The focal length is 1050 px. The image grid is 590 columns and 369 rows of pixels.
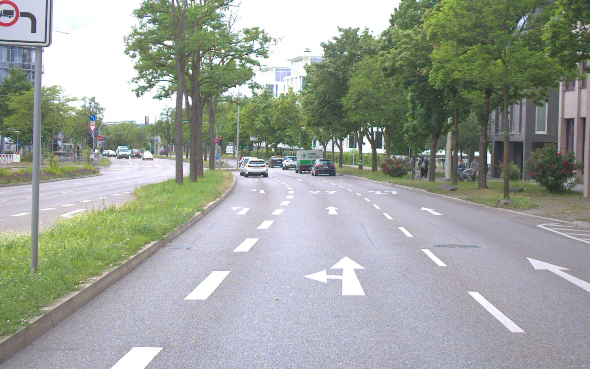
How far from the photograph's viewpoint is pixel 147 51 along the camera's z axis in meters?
52.6

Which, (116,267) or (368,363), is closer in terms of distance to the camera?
(368,363)

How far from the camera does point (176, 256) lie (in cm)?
1698

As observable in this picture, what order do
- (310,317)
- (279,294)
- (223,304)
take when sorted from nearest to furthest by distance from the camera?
(310,317) → (223,304) → (279,294)

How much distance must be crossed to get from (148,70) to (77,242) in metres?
45.8

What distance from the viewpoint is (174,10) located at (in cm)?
4537

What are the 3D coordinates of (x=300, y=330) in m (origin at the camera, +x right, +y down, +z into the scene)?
(0.07, 1.38, 9.79)

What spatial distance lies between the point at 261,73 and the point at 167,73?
31.8ft

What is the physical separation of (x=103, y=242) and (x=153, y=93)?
160 feet

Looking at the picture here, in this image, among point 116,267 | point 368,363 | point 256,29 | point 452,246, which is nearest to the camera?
point 368,363

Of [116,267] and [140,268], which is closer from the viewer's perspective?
[116,267]

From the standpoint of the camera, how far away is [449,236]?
71.4 ft

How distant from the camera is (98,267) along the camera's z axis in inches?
513

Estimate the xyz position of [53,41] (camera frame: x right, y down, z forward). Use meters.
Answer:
(-2.61, -1.51, 11.50)

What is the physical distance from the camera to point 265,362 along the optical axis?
8.11 metres

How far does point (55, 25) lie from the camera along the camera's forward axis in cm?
1147

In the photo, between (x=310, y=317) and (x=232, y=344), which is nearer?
(x=232, y=344)

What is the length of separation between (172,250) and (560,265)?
21.4ft

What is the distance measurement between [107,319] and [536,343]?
4402 millimetres

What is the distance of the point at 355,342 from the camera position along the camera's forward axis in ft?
29.6

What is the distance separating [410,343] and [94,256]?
5861 mm

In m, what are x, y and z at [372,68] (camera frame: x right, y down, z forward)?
(5.93, -8.27, 78.15)

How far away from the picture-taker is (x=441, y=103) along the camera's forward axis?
2331 inches
